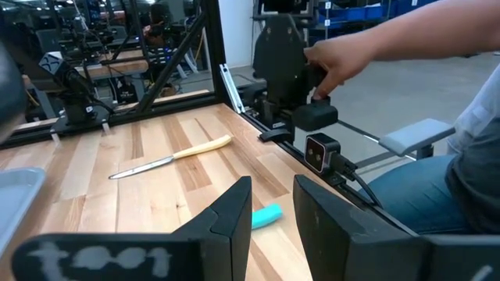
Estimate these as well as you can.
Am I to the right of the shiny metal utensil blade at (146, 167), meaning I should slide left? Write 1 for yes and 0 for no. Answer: 1
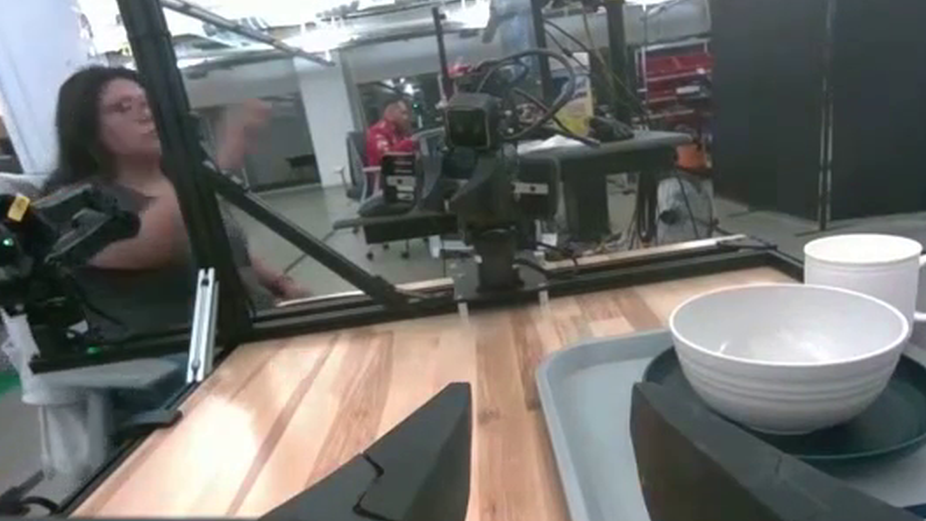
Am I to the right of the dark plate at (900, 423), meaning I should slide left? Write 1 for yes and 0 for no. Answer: 0
